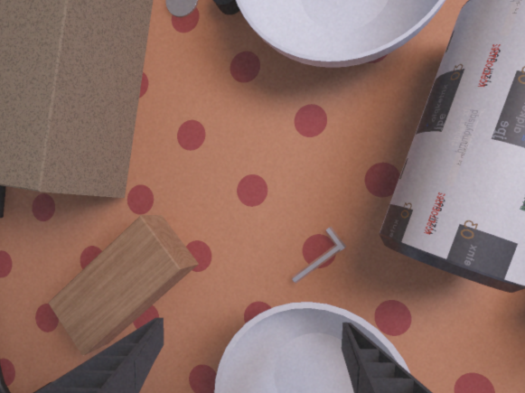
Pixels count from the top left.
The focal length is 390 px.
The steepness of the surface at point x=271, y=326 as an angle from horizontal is 58°.
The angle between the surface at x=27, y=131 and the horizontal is 0°.
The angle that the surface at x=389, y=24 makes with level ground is 31°.
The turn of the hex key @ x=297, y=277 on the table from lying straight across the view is 37°.
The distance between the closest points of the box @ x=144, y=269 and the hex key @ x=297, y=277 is 6.1 cm.
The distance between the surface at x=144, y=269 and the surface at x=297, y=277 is 9.1 cm.
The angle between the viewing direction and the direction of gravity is 16°.
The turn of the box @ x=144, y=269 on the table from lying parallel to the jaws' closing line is 42°.
